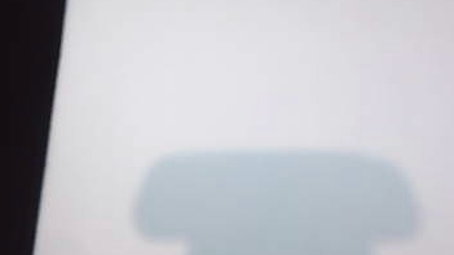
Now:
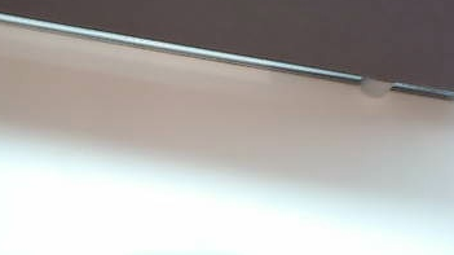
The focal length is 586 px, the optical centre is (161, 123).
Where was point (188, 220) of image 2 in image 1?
out of view
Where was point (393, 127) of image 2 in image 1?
out of view
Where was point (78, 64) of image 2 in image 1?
out of view
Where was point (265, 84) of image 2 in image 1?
out of view
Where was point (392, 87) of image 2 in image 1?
out of view
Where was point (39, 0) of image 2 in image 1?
out of view
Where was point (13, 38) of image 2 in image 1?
out of view
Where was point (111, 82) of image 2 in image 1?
out of view
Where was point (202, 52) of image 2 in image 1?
out of view
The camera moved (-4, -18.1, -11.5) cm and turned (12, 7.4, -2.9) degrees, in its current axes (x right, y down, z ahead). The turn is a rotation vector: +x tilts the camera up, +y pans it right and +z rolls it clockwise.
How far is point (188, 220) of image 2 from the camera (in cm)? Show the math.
Same point in image 1: out of view, so can't triangulate
Depth ~ 40.6 cm
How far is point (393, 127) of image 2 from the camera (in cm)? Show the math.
Same point in image 1: out of view, so can't triangulate
Depth ~ 45.0 cm
